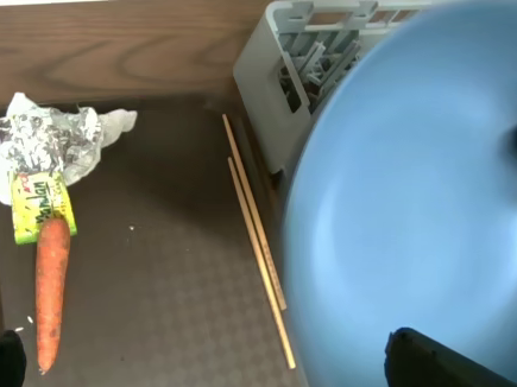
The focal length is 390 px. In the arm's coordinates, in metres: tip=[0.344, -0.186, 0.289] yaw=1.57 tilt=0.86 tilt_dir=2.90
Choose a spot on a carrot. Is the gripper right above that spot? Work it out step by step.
Carrot: pixel (54, 243)
Spot straight below the gripper: (118, 359)
Error right in the image: about -0.069 m
Error up in the image: about 0.098 m
Image right, in the arm's axes = (cos(yaw), sin(yaw)) = (cos(1.57), sin(1.57)) = (0.001, 1.000)
Image up, in the arm's axes = (-sin(yaw), cos(yaw)) = (-1.000, 0.001)
Move = error right * image right + error up * image up = -0.069 * (0.001, 1.000) + 0.098 * (-1.000, 0.001) = (-0.098, -0.069) m
New position = tip + move = (0.344, -0.186) + (-0.098, -0.069) = (0.246, -0.255) m
Distance to move = sqrt((-0.098)^2 + (-0.069)^2) = 0.120 m
Lined up (within 0.02 m)? 0.120 >= 0.02, so no
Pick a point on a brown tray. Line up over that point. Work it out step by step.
Brown tray: pixel (170, 361)
Spot straight below the gripper: (118, 359)
Error right in the image: about 0.048 m
Error up in the image: about -0.001 m
Image right, in the arm's axes = (cos(yaw), sin(yaw)) = (cos(1.57), sin(1.57)) = (0.001, 1.000)
Image up, in the arm's axes = (-sin(yaw), cos(yaw)) = (-1.000, 0.001)
Move = error right * image right + error up * image up = 0.048 * (0.001, 1.000) + (-0.001) * (-1.000, 0.001) = (0.001, 0.048) m
New position = tip + move = (0.344, -0.186) + (0.001, 0.048) = (0.345, -0.138) m
Distance to move = sqrt(0.001^2 + 0.048^2) = 0.048 m
Already lined up (within 0.02 m)? 0.048 >= 0.02, so no
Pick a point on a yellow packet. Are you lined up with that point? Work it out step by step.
Yellow packet: pixel (41, 202)
Spot straight below the gripper: (118, 359)
Error right in the image: about -0.088 m
Error up in the image: about 0.142 m
Image right, in the arm's axes = (cos(yaw), sin(yaw)) = (cos(1.57), sin(1.57)) = (0.001, 1.000)
Image up, in the arm's axes = (-sin(yaw), cos(yaw)) = (-1.000, 0.001)
Move = error right * image right + error up * image up = -0.088 * (0.001, 1.000) + 0.142 * (-1.000, 0.001) = (-0.142, -0.088) m
New position = tip + move = (0.344, -0.186) + (-0.142, -0.088) = (0.202, -0.274) m
Distance to move = sqrt((-0.142)^2 + (-0.088)^2) = 0.167 m
Lined up (within 0.02 m)? 0.167 >= 0.02, so no
